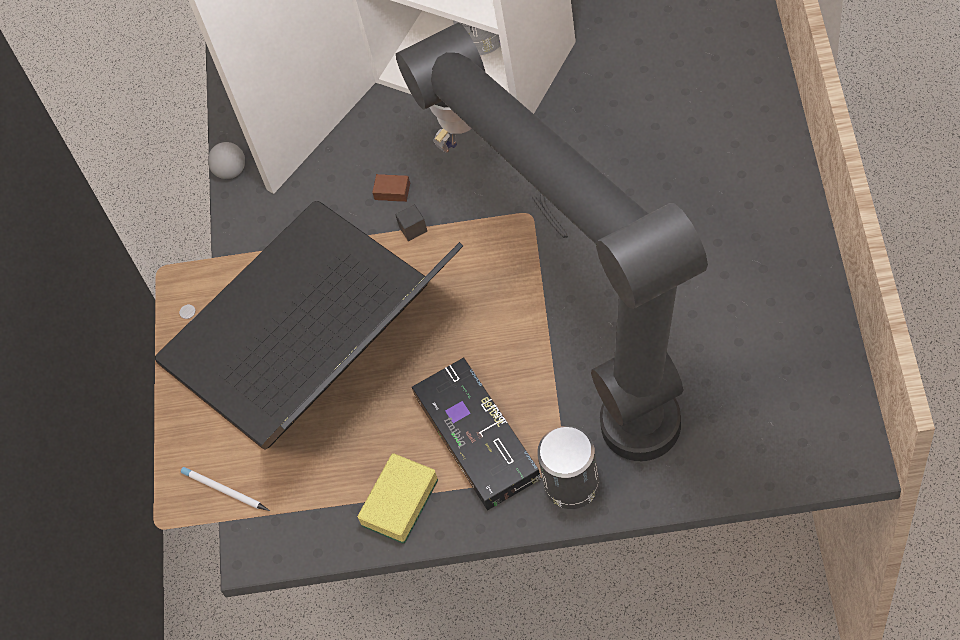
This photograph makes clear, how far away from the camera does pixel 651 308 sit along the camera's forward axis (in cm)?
185.6

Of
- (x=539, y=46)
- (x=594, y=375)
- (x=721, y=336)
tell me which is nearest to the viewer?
(x=594, y=375)

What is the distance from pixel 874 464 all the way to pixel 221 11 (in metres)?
1.05

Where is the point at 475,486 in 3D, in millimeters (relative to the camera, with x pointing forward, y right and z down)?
(2234, -6, 222)

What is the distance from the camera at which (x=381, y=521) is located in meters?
2.23

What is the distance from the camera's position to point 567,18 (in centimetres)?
255.9

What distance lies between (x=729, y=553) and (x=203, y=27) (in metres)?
1.49

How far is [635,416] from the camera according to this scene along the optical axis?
215.0 cm

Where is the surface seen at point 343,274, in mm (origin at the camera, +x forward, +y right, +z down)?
(2451, -200, -67)

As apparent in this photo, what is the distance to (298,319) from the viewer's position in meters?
2.42

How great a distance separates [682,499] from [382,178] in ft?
2.23

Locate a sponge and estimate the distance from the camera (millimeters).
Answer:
[398,498], 2239 millimeters

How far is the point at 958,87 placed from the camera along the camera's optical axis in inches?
141.41

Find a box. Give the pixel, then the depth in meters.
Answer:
(476, 433), 2.273 meters

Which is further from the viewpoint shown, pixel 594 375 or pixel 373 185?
pixel 373 185

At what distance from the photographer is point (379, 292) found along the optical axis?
2.43 metres

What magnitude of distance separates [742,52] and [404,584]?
122.5 centimetres

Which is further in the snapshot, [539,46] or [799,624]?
[799,624]

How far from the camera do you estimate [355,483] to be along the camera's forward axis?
229.4 centimetres
